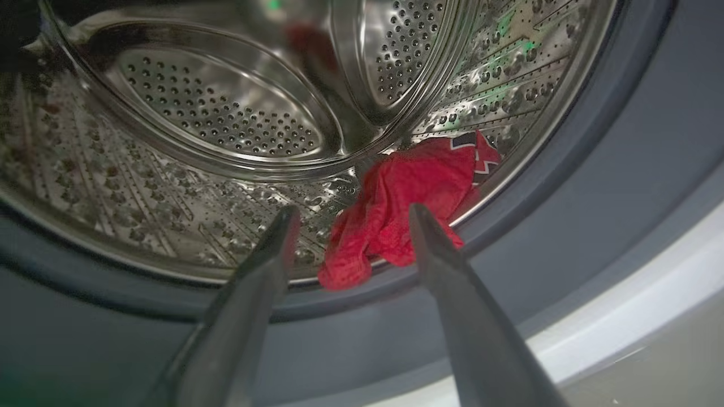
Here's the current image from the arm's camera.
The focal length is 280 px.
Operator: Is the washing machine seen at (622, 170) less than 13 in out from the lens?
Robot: Yes.
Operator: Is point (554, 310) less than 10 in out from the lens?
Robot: Yes.
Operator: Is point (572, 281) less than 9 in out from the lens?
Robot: Yes.
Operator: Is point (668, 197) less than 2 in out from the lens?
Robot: No.
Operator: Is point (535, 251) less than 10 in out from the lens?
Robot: Yes.
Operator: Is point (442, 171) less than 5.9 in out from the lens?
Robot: No.
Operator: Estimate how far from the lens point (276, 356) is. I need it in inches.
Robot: 6.4 in.
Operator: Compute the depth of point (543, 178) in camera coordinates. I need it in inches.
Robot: 7.4 in.
